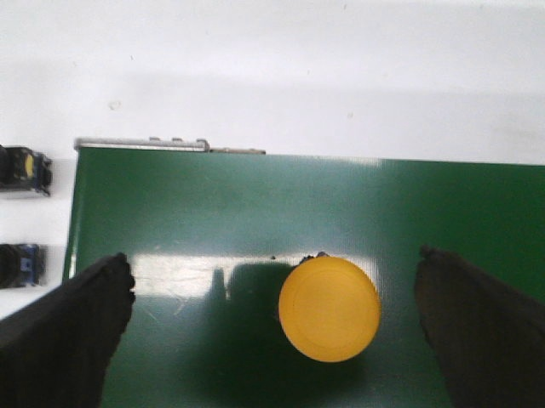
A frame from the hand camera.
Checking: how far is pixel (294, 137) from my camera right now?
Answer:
0.318 m.
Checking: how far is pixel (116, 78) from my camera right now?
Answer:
0.326 m.
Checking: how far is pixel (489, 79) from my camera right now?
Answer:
0.326 m.
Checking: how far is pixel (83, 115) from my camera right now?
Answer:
0.320 m.
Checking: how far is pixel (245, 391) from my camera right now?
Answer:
0.217 m.
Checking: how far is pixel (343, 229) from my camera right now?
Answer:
0.236 m.
